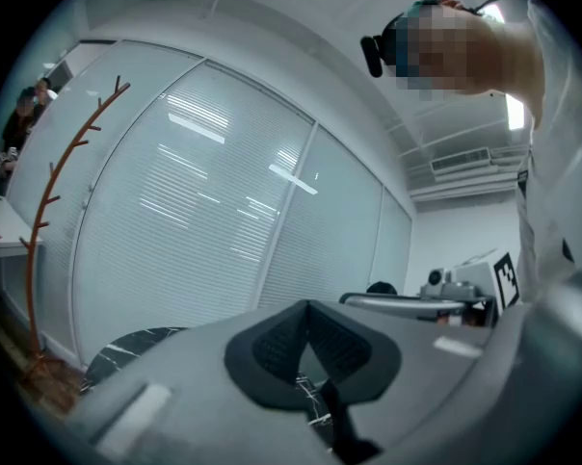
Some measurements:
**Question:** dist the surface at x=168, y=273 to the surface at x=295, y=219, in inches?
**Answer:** The distance from the surface at x=168, y=273 to the surface at x=295, y=219 is 37.6 inches.

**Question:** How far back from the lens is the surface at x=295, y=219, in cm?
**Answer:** Looking through the camera, the surface at x=295, y=219 is about 115.4 centimetres away.

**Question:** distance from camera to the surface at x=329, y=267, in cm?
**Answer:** In camera coordinates, the surface at x=329, y=267 has a depth of 130.0 centimetres.

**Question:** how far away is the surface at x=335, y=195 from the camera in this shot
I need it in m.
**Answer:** The surface at x=335, y=195 appears at a camera distance of 1.363 metres.

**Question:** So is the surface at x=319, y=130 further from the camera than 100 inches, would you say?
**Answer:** nope

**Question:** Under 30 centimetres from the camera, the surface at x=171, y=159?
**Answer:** nope

